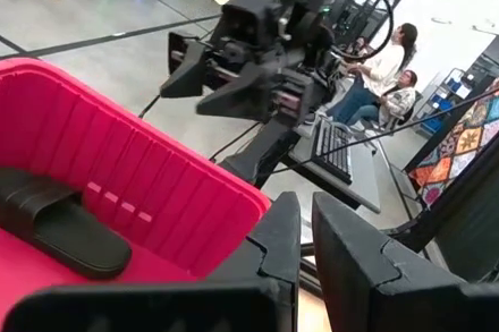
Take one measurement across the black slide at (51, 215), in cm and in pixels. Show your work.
True span ~ 9.3 cm
Opposite edges: (34, 245), (68, 187)
Span in the image = sqrt((68 - 34)**2 + (245 - 187)**2) = 67 px
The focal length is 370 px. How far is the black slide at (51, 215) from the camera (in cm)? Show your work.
Depth = focal length * true span / span in the image = 370 * 9.3 / 67 = 51.4 cm
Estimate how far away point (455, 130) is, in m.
4.10
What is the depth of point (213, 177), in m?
0.56
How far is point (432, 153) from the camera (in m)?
4.30
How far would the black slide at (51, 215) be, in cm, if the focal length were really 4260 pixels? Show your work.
Depth = focal length * true span / span in the image = 4260 * 9.3 / 67 = 591.3 cm
